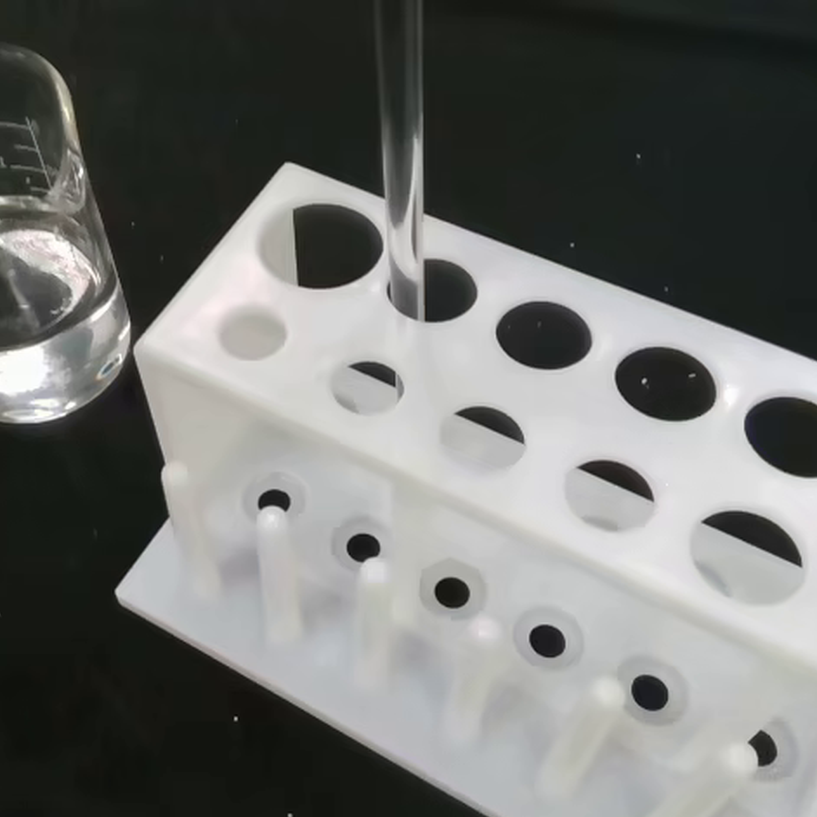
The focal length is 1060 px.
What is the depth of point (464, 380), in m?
0.236
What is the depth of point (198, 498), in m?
0.258
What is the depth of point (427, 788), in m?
0.274
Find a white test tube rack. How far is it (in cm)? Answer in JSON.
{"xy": [543, 521], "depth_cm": 21.5}
